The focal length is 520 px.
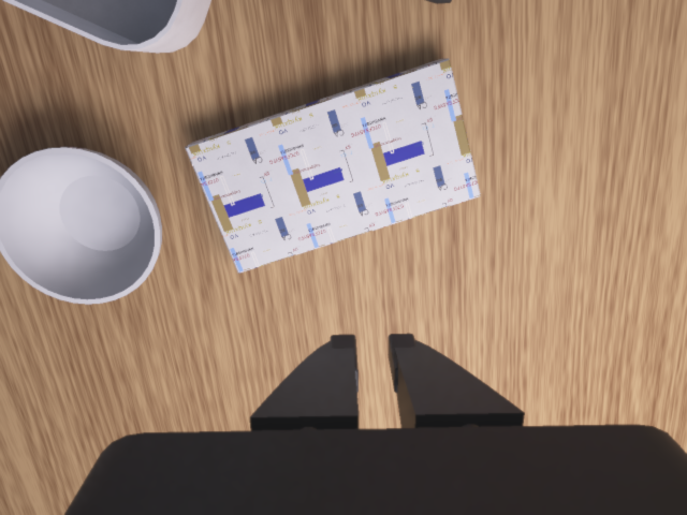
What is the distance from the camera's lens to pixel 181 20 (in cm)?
25.6

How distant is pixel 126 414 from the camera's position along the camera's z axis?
38.7cm

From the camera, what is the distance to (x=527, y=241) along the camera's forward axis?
356 mm

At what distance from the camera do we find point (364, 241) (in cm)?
35.0

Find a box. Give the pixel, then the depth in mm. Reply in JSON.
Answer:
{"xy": [338, 166], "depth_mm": 310}

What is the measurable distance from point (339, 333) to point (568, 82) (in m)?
0.22

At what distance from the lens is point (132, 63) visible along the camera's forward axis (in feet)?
1.00

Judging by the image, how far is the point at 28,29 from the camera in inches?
11.63

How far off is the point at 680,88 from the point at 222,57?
28.3 centimetres

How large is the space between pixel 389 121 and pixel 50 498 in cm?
38.8

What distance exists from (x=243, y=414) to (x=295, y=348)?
0.229 ft

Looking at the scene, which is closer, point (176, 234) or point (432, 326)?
point (176, 234)

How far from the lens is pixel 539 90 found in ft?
1.05

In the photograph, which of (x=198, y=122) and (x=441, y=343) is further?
(x=441, y=343)

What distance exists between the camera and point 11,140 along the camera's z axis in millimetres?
316

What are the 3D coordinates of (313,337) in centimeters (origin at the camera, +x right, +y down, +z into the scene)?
(-2.1, 5.7, 37.3)

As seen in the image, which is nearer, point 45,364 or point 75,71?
point 75,71

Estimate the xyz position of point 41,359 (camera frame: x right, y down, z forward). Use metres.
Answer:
(-0.214, 0.073, 0.368)

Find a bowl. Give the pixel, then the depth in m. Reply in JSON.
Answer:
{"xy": [78, 224], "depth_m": 0.332}
